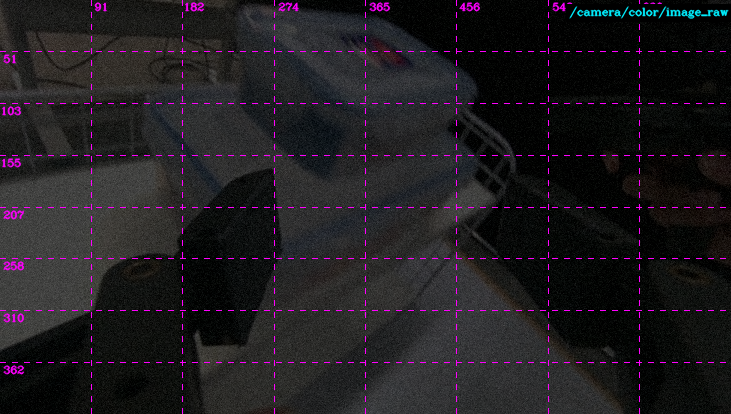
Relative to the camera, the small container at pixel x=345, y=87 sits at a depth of 6.3 inches.
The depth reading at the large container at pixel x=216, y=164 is 6.9 inches.
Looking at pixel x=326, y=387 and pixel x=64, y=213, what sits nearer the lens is pixel x=64, y=213.
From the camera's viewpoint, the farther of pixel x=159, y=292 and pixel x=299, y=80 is pixel x=299, y=80.
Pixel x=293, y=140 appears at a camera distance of 7.0 inches.
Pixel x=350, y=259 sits 8.9 inches from the camera.
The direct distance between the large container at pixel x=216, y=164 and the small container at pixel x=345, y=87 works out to 2.8 inches.
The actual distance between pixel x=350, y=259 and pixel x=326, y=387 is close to 9.0 inches.
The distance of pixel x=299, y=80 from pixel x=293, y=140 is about 1.2 inches.
